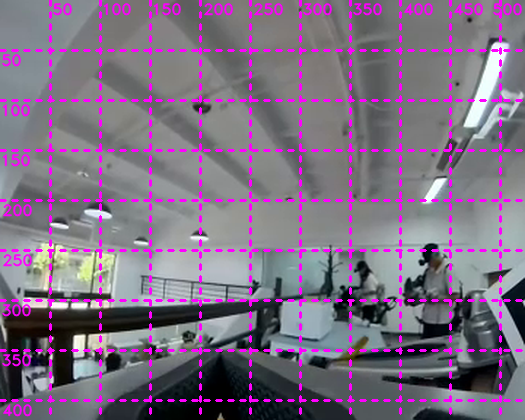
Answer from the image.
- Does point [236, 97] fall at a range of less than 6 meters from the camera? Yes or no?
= Yes.
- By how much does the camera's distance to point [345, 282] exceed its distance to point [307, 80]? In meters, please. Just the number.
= 2.51
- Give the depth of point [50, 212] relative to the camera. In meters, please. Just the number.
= 4.41
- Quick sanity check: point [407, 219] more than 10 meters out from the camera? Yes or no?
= No.
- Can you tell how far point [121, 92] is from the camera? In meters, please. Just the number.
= 2.51
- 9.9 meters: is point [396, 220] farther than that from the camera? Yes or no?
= No.
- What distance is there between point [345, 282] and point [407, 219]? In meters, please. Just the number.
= 2.08
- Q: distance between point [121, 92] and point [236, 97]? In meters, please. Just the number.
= 1.59
